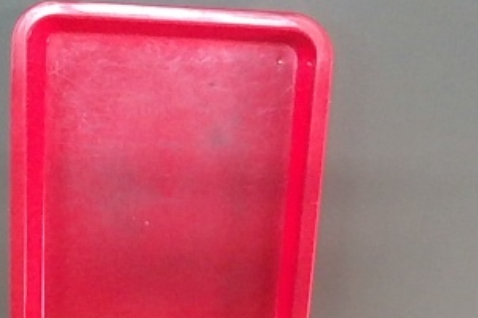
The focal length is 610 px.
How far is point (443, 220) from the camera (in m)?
0.56
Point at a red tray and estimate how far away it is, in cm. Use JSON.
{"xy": [168, 125], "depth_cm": 54.0}
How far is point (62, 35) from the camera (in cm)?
52.7
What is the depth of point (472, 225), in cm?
55.7
